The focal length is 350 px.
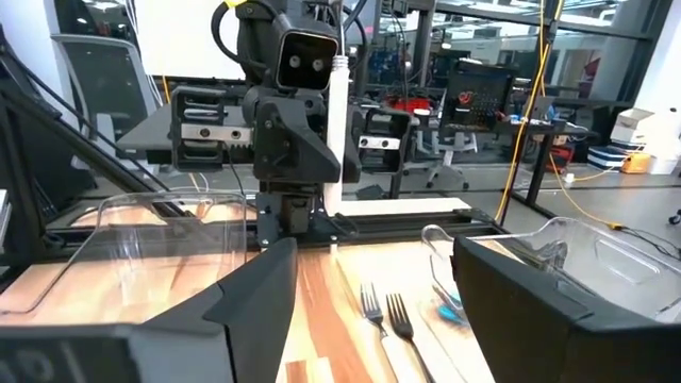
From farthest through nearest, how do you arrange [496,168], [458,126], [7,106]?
[496,168] → [458,126] → [7,106]

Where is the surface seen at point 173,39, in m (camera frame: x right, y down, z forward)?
(-1.368, -1.194, 2.693)

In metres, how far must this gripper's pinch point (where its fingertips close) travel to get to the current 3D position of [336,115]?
0.115

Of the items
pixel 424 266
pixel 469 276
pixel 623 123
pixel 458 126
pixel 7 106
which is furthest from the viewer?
pixel 623 123

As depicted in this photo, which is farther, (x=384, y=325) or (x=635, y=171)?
(x=635, y=171)

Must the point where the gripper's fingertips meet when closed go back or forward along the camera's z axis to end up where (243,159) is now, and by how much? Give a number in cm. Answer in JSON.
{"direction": "forward", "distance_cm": 14.6}

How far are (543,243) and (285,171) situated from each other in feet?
1.644

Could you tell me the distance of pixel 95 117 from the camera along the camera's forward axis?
5.949 ft

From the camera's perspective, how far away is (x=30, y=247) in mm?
453

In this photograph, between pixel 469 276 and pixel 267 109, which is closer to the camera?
pixel 469 276

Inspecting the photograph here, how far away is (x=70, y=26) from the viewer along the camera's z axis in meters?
2.686

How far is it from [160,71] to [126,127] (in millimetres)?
1123

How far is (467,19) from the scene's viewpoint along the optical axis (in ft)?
11.990

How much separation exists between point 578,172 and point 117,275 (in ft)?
15.840

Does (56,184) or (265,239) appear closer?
(265,239)

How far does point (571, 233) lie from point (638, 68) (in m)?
5.273

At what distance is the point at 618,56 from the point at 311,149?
5.526 metres

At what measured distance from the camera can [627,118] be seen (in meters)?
4.172

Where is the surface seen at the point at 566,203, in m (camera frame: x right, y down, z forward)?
(2.087, 0.119, 3.256)

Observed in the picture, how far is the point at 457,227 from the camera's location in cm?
65.2

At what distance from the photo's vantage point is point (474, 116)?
221.5 cm

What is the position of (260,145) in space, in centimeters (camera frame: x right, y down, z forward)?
(-5.9, -3.1, 23.3)

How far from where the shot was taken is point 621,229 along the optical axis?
2.829 m

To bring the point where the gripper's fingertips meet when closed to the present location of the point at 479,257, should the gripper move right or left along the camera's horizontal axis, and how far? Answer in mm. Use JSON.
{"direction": "right", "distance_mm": 23}

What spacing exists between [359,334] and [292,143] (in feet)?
0.857

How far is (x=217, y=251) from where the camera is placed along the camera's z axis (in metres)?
0.521

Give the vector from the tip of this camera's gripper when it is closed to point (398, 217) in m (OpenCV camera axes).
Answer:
(0.089, 0.032, 0.561)
